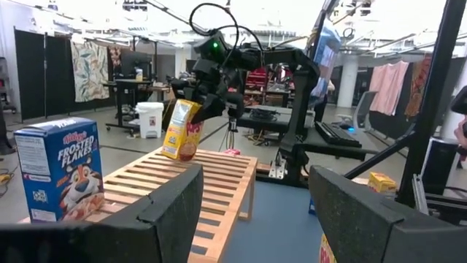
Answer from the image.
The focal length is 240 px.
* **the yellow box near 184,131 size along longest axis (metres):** 0.125
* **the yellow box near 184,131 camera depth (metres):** 0.491
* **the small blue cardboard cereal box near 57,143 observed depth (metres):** 0.255
